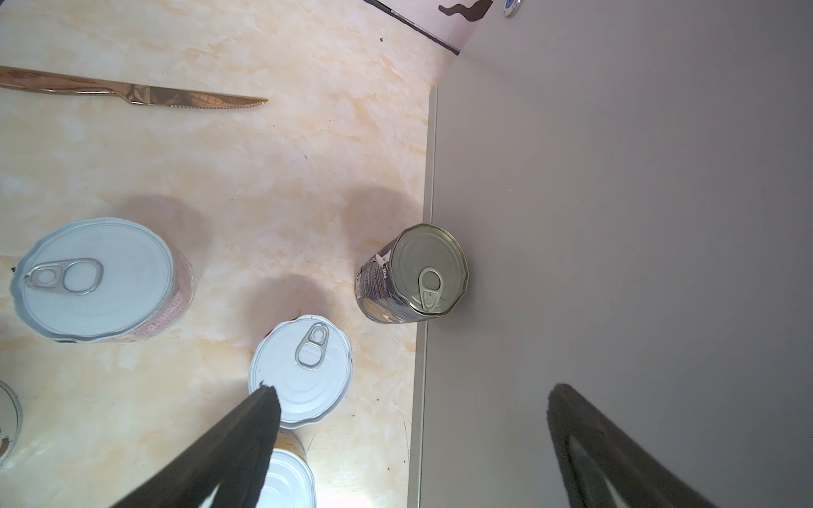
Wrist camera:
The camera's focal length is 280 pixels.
distance left right from fingers to the dark-labelled tall can? I need it in cm. Count right as positive.

0.5

left or right of the gripper, the knife?

left

What advance is still needed to bring the fingertips level with the knife? I need it in cm.

25.6

distance gripper fingertips→the white-lidded tin at x=303, y=360? I need it in cm.

15.2

Along the approach axis, how far is the dark-labelled tall can ahead of the jaws? I need it in cm.

13.0

